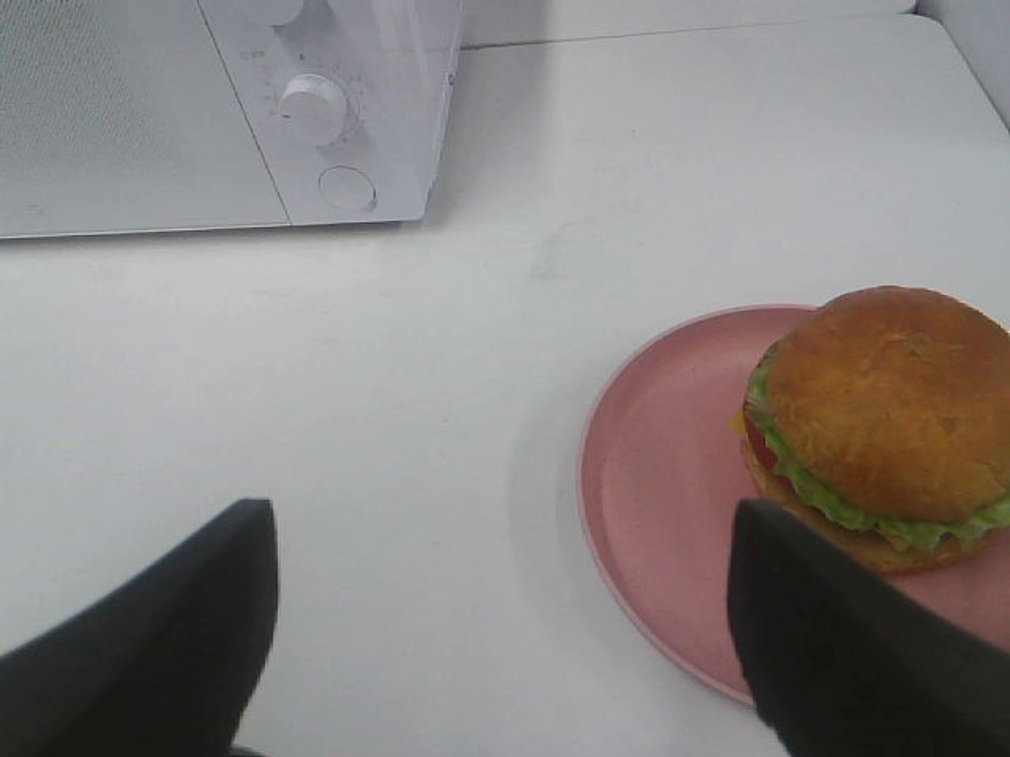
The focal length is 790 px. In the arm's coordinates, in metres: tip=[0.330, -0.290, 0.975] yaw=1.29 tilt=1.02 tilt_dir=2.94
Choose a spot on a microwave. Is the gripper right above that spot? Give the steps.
Microwave: pixel (158, 112)
Where the gripper would land: below the image
Gap right in the image ≈ -0.222 m
Gap up in the image ≈ 0.353 m
Image right, in the arm's axes = (cos(yaw), sin(yaw)) = (cos(1.29), sin(1.29)) = (0.277, 0.961)
Image up, in the arm's axes = (-sin(yaw), cos(yaw)) = (-0.961, 0.277)
Move = gap right × image right + gap up × image up = -0.222 × (0.277, 0.961) + 0.353 × (-0.961, 0.277) = (-0.401, -0.116) m
Target = tip + move = (0.330, -0.290) + (-0.401, -0.116) = (-0.071, -0.406) m
Distance to move = √((-0.401)² + (-0.116)²) = 0.417 m
Lined up (within 0.02 m)? 0.417 ≥ 0.02, so no
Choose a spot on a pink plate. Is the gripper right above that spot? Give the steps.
Pink plate: pixel (665, 475)
Where the gripper would land: below the image
Gap right in the image ≈ 0.056 m
Gap up in the image ≈ 0.135 m
Image right, in the arm's axes = (cos(yaw), sin(yaw)) = (cos(1.29), sin(1.29)) = (0.277, 0.961)
Image up, in the arm's axes = (-sin(yaw), cos(yaw)) = (-0.961, 0.277)
Move = gap right × image right + gap up × image up = 0.056 × (0.277, 0.961) + 0.135 × (-0.961, 0.277) = (-0.114, 0.091) m
Target = tip + move = (0.330, -0.290) + (-0.114, 0.091) = (0.216, -0.199) m
Distance to move = √((-0.114)² + 0.091²) = 0.146 m
Lined up (within 0.02 m)? 0.146 ≥ 0.02, so no
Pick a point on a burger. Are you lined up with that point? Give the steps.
Burger: pixel (884, 418)
Where the gripper would land: below the image
Gap right in the image ≈ 0.121 m
Gap up in the image ≈ 0.100 m
Image right, in the arm's axes = (cos(yaw), sin(yaw)) = (cos(1.29), sin(1.29)) = (0.277, 0.961)
Image up, in the arm's axes = (-sin(yaw), cos(yaw)) = (-0.961, 0.277)
Move = gap right × image right + gap up × image up = 0.121 × (0.277, 0.961) + 0.100 × (-0.961, 0.277) = (-0.063, 0.144) m
Target = tip + move = (0.330, -0.290) + (-0.063, 0.144) = (0.267, -0.146) m
Distance to move = √((-0.063)² + 0.144²) = 0.157 m
Lined up (within 0.02 m)? 0.157 ≥ 0.02, so no
